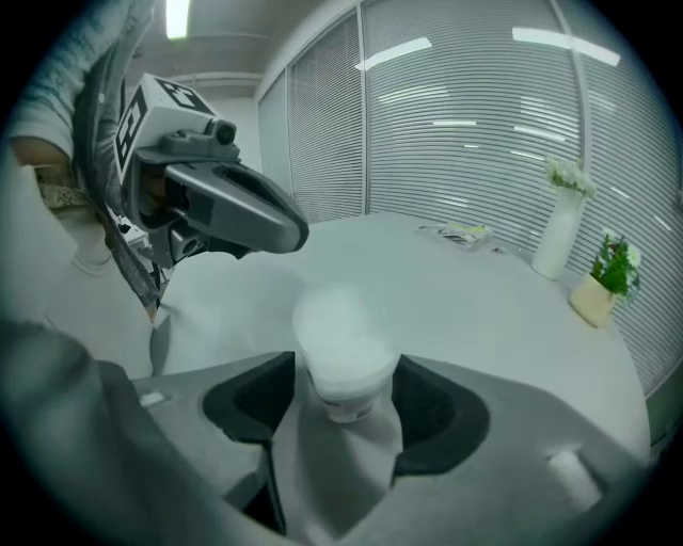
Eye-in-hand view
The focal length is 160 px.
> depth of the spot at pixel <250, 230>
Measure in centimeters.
~8.7 centimeters
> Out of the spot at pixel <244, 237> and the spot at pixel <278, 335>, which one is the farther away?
The spot at pixel <278, 335>
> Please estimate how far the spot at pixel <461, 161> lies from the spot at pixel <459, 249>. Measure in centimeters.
~50.6 centimeters
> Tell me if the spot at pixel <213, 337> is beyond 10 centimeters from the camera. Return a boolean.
True
